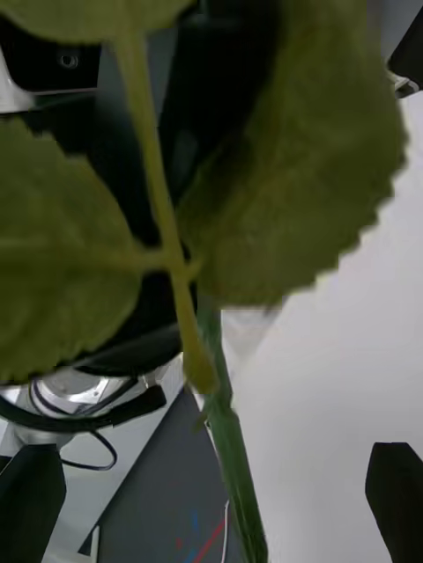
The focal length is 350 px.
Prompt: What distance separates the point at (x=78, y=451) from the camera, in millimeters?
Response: about 2510mm

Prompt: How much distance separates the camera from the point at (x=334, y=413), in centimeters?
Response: about 41.1cm

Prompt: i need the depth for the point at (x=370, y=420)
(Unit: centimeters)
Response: about 36.6cm

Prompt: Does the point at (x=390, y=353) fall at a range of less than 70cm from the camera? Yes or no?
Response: yes

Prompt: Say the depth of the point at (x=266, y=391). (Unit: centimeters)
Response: about 54.5cm

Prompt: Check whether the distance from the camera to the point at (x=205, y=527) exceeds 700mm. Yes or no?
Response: yes

